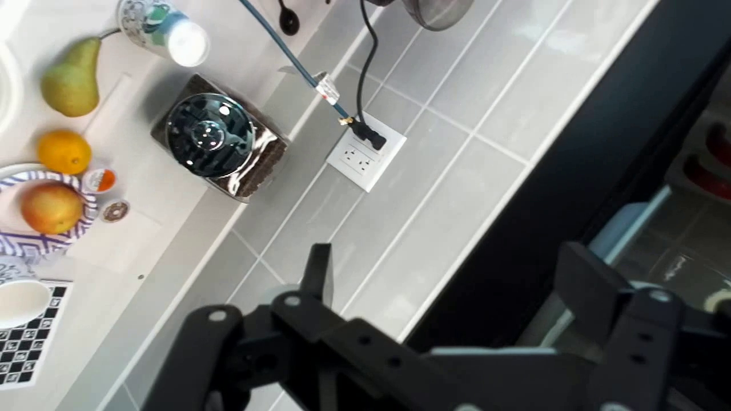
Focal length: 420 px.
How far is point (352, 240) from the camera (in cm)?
72.5
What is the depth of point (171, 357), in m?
0.093
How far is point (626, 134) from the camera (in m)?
0.261
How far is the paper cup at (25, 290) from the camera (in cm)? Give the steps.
Real size ≈ 9.1 cm
Edge pixels: (25, 263), (25, 323)
Size in the image = 323 − 263 = 60 px
Depth = focal length × real size / size in the image = 420 × 9.1 / 60 = 63.7 cm
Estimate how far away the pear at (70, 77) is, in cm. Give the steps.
Real size ≈ 9.8 cm
Edge pixels: (69, 116), (71, 46)
Size in the image = √((71 − 69)² + (116 − 46)²) = 70 px
Depth = focal length × real size / size in the image = 420 × 9.8 / 70 = 58.8 cm
